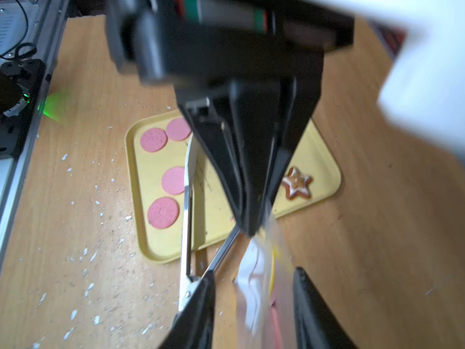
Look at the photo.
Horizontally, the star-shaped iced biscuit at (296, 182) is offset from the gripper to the right.
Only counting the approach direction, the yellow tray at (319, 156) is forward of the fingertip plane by 254 millimetres.
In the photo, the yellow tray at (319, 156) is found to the right of the gripper.
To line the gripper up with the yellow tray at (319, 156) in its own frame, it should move 114 millimetres right and 63 millimetres down.
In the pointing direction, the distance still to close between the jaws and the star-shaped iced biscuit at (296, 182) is 209 millimetres.
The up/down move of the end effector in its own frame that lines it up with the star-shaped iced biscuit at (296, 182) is 82 millimetres down.
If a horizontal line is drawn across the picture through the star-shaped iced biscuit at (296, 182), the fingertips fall below it.
